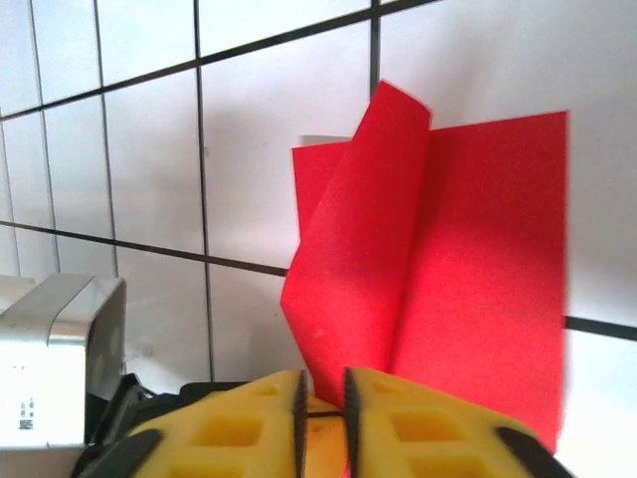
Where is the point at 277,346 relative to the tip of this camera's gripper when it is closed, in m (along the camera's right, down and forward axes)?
(-0.022, 0.015, 0.094)

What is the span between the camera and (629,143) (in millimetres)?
102

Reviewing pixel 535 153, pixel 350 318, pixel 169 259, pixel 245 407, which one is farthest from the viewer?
pixel 169 259

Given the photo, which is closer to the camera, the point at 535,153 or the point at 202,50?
the point at 535,153

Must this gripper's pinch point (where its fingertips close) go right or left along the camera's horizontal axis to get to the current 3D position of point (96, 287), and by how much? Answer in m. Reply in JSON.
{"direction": "left", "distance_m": 0.079}

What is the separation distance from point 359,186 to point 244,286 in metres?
0.097

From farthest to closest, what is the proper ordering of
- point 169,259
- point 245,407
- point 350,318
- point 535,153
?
1. point 169,259
2. point 350,318
3. point 535,153
4. point 245,407

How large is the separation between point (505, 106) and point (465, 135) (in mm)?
14

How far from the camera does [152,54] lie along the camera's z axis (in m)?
0.218

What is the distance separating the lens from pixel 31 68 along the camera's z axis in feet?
1.039

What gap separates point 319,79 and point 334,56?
0.010 m

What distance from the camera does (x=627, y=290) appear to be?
10.5 centimetres

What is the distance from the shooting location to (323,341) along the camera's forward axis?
0.142 m

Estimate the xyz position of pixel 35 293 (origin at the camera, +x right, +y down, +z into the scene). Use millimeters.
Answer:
(-89, 16, 122)

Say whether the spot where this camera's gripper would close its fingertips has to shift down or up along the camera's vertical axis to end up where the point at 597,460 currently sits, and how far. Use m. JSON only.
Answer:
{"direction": "down", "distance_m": 0.029}

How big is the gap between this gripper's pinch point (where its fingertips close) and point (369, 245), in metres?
0.050

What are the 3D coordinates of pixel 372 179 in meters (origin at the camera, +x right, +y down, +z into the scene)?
(0.017, -0.020, 0.121)

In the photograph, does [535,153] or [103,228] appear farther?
[103,228]

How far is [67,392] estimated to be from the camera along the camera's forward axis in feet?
0.381

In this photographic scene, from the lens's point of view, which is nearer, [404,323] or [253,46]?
[404,323]

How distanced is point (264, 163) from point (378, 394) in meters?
0.127

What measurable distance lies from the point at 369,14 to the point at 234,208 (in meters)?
0.103

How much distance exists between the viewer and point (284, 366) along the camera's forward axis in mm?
186

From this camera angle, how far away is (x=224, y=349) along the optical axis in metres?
0.212

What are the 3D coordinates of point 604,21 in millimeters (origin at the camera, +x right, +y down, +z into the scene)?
(75, -58, 101)

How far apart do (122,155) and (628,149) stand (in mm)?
255

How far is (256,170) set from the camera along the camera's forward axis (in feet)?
0.595
